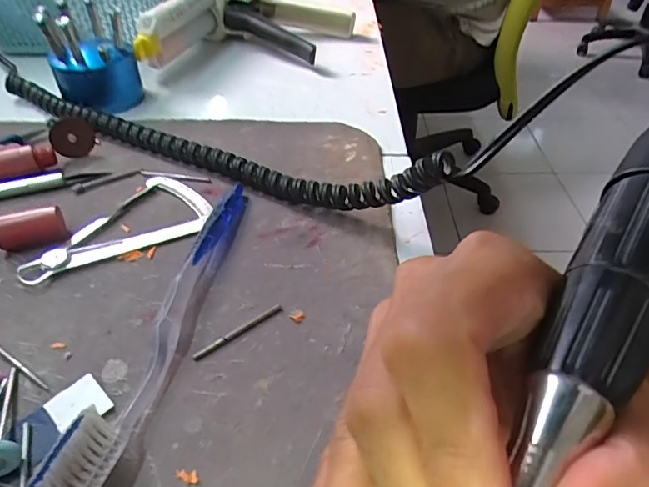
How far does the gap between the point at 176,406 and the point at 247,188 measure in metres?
0.14

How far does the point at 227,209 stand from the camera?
273 millimetres

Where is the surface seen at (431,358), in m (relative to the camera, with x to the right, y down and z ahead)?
(0.021, 0.023, 0.099)

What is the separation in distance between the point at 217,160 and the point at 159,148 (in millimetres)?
44

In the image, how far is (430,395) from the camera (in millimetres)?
99

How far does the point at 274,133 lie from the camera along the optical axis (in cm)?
35.1

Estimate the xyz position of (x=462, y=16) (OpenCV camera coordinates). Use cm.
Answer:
(31.0, -50.8, 111.8)

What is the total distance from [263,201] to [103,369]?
126 millimetres

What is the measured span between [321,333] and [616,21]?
111.04 inches

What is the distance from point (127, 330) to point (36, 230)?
0.263ft

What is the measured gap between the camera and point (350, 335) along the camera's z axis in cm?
22.1

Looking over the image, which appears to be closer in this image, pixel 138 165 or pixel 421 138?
pixel 138 165

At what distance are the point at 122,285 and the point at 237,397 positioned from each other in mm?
87

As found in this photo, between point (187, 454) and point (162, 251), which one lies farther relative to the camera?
point (162, 251)

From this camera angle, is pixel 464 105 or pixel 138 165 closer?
pixel 138 165

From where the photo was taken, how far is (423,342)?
0.10 m

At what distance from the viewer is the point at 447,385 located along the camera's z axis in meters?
0.10

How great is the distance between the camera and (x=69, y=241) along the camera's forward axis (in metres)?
0.27

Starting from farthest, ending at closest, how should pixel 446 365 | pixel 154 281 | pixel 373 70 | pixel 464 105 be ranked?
pixel 464 105 → pixel 373 70 → pixel 154 281 → pixel 446 365

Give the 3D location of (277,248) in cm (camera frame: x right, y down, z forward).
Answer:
(-2.4, 0.3, 26.2)

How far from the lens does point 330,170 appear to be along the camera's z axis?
12.44 inches

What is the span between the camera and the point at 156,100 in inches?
15.56

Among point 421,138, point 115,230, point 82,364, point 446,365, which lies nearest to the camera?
point 446,365
